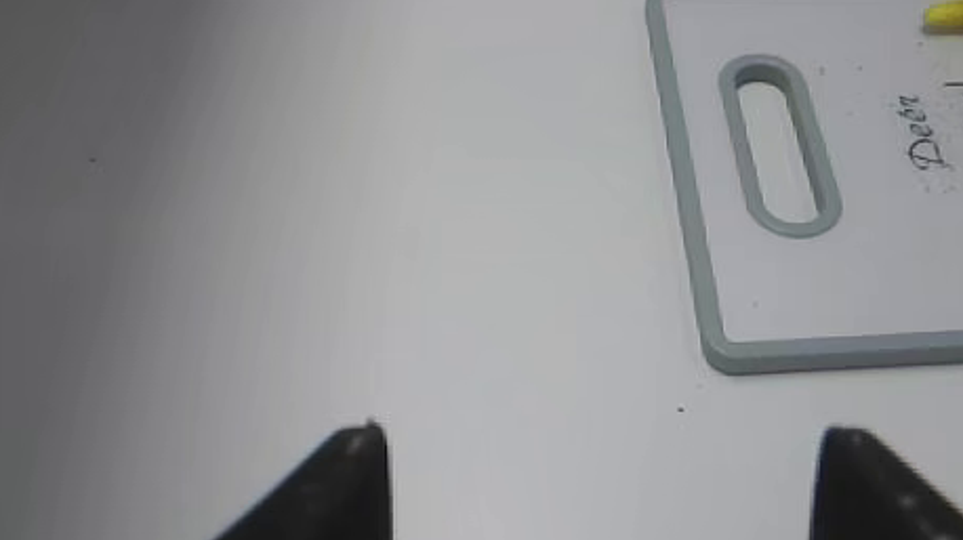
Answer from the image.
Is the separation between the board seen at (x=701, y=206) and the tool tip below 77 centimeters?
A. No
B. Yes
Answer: B
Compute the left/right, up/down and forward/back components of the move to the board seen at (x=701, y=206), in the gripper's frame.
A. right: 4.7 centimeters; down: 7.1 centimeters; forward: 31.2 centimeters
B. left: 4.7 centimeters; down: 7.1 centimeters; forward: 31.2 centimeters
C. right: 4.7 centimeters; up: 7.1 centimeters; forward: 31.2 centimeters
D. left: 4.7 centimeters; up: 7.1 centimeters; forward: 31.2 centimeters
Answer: A
